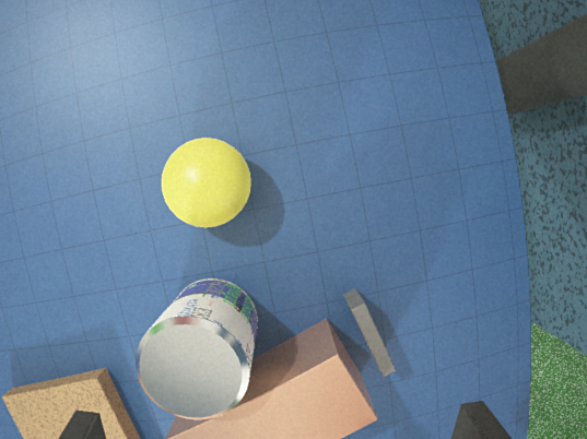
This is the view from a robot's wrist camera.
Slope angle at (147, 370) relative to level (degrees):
0
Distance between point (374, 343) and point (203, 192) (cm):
17
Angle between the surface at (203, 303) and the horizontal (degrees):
90
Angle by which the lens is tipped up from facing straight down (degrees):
6
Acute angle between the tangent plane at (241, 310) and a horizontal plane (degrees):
90
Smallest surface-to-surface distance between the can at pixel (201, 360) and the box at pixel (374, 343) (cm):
7
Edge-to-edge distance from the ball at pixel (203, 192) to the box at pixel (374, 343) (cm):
11
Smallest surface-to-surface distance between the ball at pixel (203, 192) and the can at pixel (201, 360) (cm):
5
